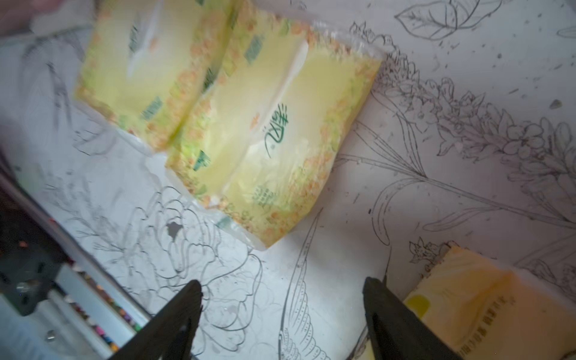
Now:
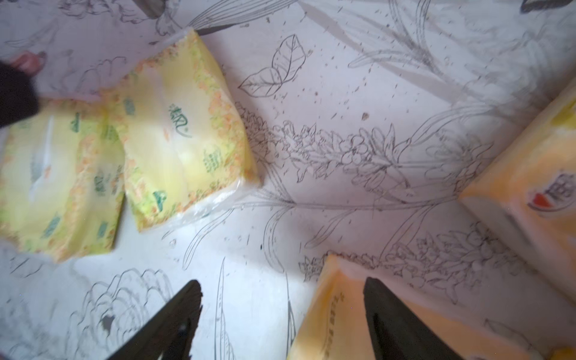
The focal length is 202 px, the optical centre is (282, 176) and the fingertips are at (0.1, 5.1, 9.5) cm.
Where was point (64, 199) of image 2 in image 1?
[170, 82]
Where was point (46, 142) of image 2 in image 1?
[157, 7]
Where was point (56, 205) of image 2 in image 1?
[159, 87]
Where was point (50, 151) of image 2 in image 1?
[160, 19]
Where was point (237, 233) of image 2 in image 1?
[345, 188]
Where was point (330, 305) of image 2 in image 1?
[487, 304]
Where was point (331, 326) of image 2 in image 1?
[483, 325]
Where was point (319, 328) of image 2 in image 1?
[461, 322]
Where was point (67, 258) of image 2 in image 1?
[161, 150]
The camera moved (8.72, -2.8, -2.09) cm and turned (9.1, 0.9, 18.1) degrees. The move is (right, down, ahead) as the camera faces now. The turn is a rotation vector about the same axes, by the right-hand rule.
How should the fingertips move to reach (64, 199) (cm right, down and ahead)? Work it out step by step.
Match in image 1: (170, 82)
Lens distortion: small
With the camera's turn undone = (170, 82) rotated by (-9.1, -0.9, -18.1) degrees = (153, 155)
Disparity in x = 153 - 64 = 89 px
Pixels from centre = 153 - 282 = -129 px
Depth = (focal length * move right - pixels from centre * move ahead) / disparity = (202 * 8.72 - (-129) * (-2.09)) / 89 = (1761.44 - 269.61) / 89 = 1491.83 / 89 = 16.8 cm
Right of the camera = (x - centre x) * depth / focal length = (64 - 282) * 16.8 / 202 = -18.1 cm
Down from the camera = (y - centre y) * depth / focal length = (199 - 176) * 16.8 / 202 = 1.9 cm
Offset = (right, down, depth) - fingertips = (-18.1, 1.9, 16.8) - (0.1, 5.1, 9.5) = (-18.2, -3.2, 7.3) cm
Between the fingers? no
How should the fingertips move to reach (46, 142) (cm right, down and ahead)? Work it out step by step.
Match in image 1: (157, 7)
Lens distortion: small
With the camera's turn undone = (157, 7) rotated by (-9.1, -0.9, -18.1) degrees = (127, 95)
Disparity in x = 127 - 46 = 81 px
Pixels from centre = 127 - 282 = -155 px
Depth = (focal length * move right - pixels from centre * move ahead) / disparity = (202 * 8.72 - (-155) * (-2.09)) / 81 = (1761.44 - 323.95) / 81 = 1437.49 / 81 = 17.7 cm
Right of the camera ~ -20.8 cm
Down from the camera ~ -2.8 cm
Offset = (right, down, depth) - fingertips = (-20.8, -2.8, 17.7) - (0.1, 5.1, 9.5) = (-20.9, -7.9, 8.2) cm
Between the fingers? no
